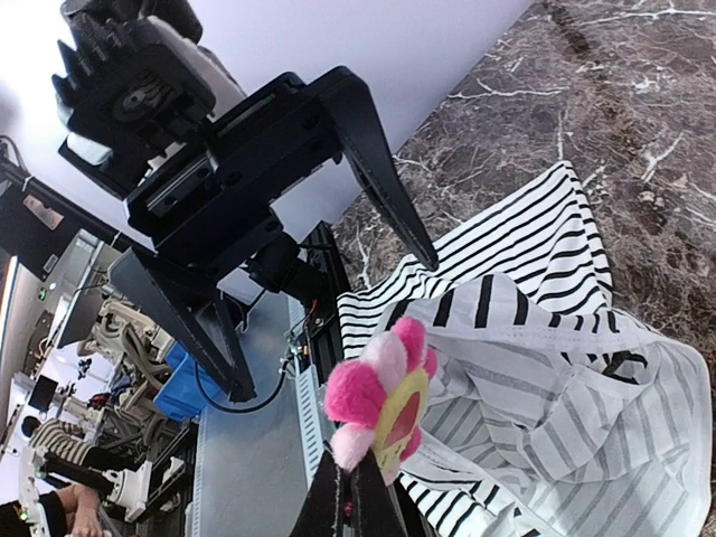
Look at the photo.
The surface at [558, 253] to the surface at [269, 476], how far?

471 mm

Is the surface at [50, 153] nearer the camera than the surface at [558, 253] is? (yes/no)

no

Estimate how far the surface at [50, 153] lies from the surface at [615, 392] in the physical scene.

962 mm

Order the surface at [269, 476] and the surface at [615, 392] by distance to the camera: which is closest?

the surface at [615, 392]

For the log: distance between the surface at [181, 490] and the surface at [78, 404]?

2612 mm

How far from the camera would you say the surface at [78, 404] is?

2462 mm

